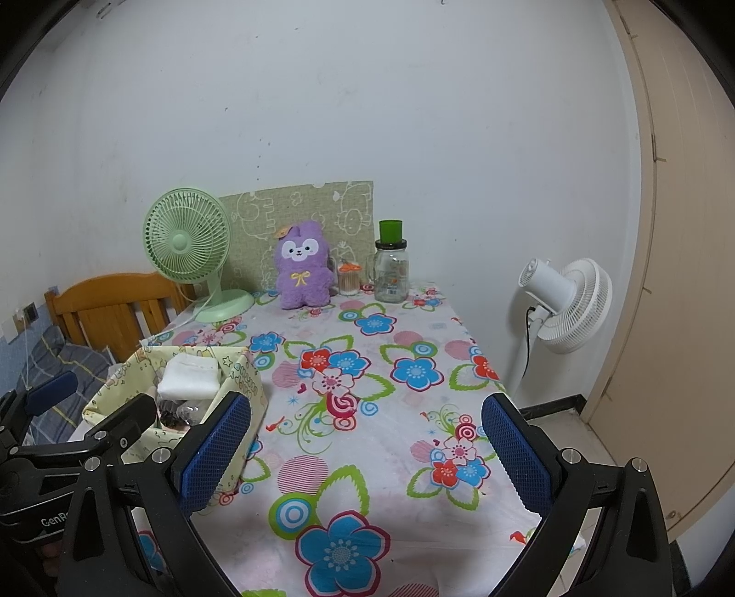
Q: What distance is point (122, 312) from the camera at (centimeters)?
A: Approximately 74.7 cm.
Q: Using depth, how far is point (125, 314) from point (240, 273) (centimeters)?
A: Close to 51.6 cm.
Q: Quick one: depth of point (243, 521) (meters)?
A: Its depth is about 0.209 m.
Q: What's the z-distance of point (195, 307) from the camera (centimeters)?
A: Point (195, 307) sits about 66.6 cm away.
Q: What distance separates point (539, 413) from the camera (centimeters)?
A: Around 112.8 cm.
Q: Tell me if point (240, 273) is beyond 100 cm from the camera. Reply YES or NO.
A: NO
